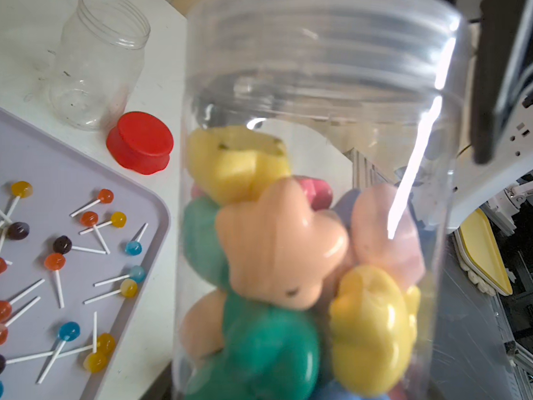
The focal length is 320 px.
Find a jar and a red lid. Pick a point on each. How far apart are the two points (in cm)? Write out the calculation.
Jar: at (97, 68), depth ≈ 31.7 cm
Red lid: at (139, 142), depth ≈ 37.3 cm
Difference across the image ≈ 6.1 cm
Depth difference = 37.3 - 31.7 = 5.6 cm
Total distance = √(difference across the image² + depth difference²) = √(6.1² + 5.6²) = 8.3 cm
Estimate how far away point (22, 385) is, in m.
0.231
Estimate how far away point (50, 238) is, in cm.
29.0
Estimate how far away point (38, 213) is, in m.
0.294
